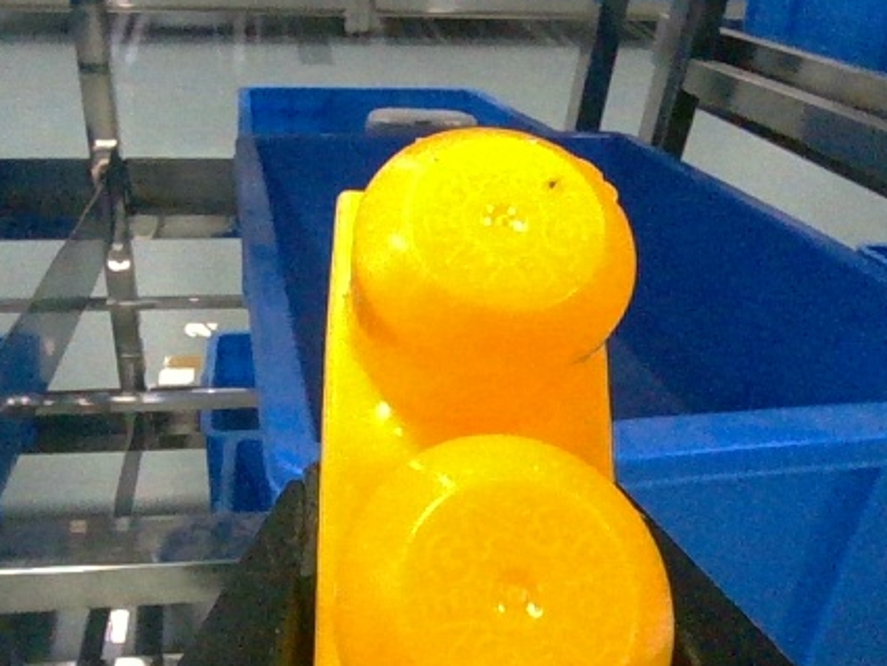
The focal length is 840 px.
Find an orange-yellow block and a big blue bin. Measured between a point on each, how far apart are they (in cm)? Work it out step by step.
Orange-yellow block: pixel (487, 493), depth ≈ 6.5 cm
Big blue bin: pixel (852, 431), depth ≈ 30.8 cm
Offset across the image ≈ 17.2 cm
Depth offset = 30.8 - 6.5 = 24.3 cm
Straight-line distance = √(offset across the image² + depth offset²) = √(17.2² + 24.3²) = 29.8 cm
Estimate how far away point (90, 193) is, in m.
1.093
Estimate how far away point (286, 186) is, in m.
0.720
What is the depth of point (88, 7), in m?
0.978
